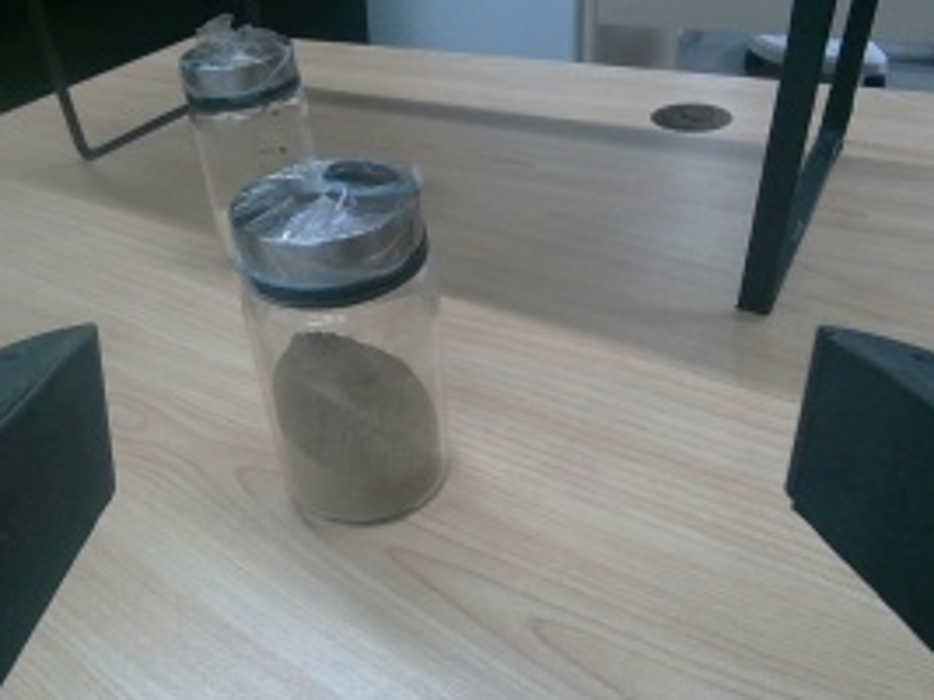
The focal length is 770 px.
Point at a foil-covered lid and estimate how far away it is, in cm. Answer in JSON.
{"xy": [327, 218], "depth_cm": 22.1}
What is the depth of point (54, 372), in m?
0.08
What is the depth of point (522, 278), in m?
0.40
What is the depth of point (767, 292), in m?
0.34
